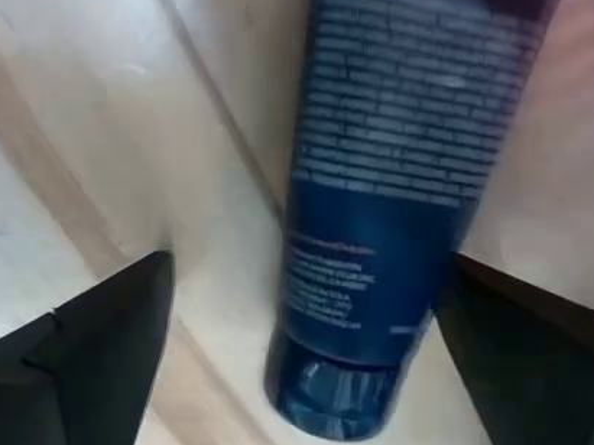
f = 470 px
Question: The dark blue flat tube near [386, 187] sideways from the fingers: how far (mm)?
Answer: Right: 10 millimetres

Question: wrist cam: the dark blue flat tube near [386, 187] above or below the jaws' center line, how far
[mm]
Answer: Up: 29 millimetres

Question: Quick one: depth of the dark blue flat tube near [386, 187] (mm)?
Answer: 81 millimetres

